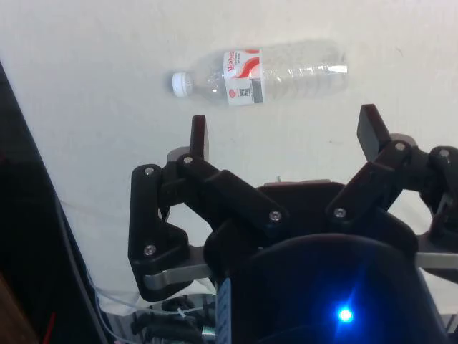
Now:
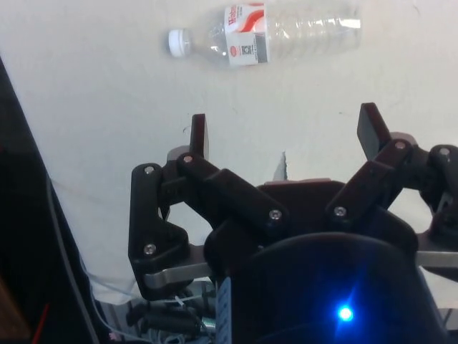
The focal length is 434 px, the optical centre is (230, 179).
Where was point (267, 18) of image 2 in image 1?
[262, 64]
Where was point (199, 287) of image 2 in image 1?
[200, 299]
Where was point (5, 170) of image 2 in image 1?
[7, 179]
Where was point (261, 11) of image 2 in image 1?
[257, 59]
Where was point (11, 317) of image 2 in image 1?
[21, 327]
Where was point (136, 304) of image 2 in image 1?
[140, 315]
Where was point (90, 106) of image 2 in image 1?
[99, 138]
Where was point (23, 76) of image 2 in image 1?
[36, 112]
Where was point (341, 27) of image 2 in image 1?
[329, 72]
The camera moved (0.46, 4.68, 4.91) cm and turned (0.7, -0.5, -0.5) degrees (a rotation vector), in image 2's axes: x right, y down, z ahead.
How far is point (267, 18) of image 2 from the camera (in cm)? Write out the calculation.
Match in image 1: (262, 64)
Lens distortion: small
With the camera's turn undone = (262, 64) rotated by (-0.7, 0.5, 0.5) degrees = (267, 70)
Parallax in y = 70 - 18 = 52 px
Pixels from centre = 70 - 179 = -109 px
Depth = (focal length * move down - pixels from centre * move ahead) / parallax = (434 * 4.68 - (-109) * 4.91) / 52 = (2031.12 - (-535.19)) / 52 = 2566.31 / 52 = 49.4 cm
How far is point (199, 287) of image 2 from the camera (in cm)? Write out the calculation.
Match in image 1: (200, 299)
Lens distortion: small
With the camera's turn undone = (200, 299) rotated by (-0.7, 0.5, 0.5) degrees = (203, 304)
Parallax in y = 304 - 287 = 17 px
Pixels from centre = 304 - 179 = 125 px
Depth = (focal length * move down - pixels from centre * move ahead) / parallax = (434 * 4.68 - 125 * 4.91) / 17 = (2031.12 - 613.75) / 17 = 1417.37 / 17 = 83.4 cm
